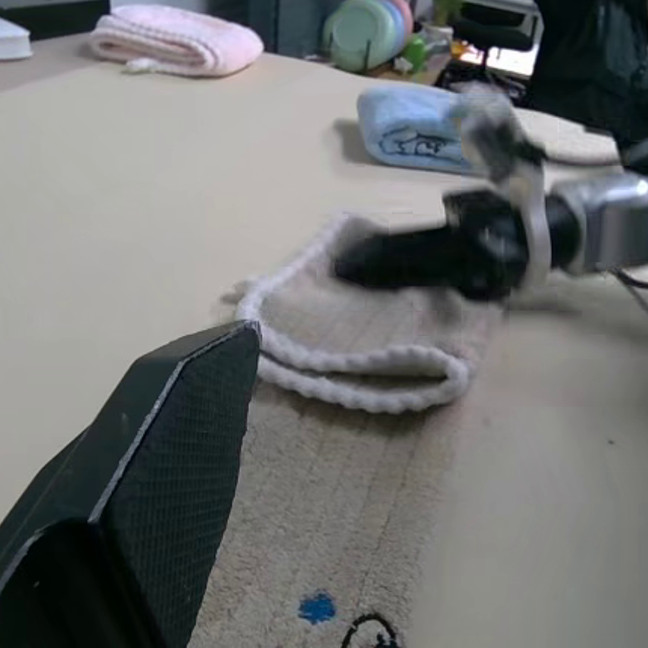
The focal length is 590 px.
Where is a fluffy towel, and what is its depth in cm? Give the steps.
Location: (157, 38)
Edge pixels: (91, 33), (262, 48)
Apparent size = sqrt((262 - 91)^2 + (48 - 33)^2) = 172 px
Physical size: about 19.1 cm
Distance = focal length * physical size / apparent size = 590 * 19.1 / 172 = 65.5 cm
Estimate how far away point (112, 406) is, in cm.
6.9
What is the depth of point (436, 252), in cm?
28.9
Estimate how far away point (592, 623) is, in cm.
19.7
